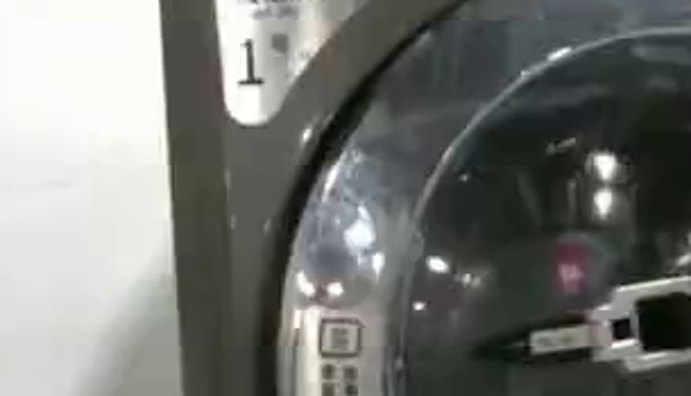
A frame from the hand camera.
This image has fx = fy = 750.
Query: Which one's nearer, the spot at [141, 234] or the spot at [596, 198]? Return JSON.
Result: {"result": "spot at [596, 198]"}
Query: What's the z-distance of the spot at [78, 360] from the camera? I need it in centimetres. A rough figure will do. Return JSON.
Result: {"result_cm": 135}
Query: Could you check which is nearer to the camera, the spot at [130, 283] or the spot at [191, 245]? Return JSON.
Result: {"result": "spot at [191, 245]"}
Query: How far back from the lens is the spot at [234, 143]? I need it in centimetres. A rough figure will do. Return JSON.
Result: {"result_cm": 52}
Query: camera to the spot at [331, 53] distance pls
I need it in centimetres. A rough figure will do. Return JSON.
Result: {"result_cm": 52}
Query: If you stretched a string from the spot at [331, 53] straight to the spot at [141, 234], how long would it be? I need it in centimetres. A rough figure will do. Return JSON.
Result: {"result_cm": 93}
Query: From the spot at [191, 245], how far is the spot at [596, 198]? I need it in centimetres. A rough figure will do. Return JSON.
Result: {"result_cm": 27}
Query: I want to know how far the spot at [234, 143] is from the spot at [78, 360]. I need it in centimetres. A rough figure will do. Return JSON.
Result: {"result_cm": 97}
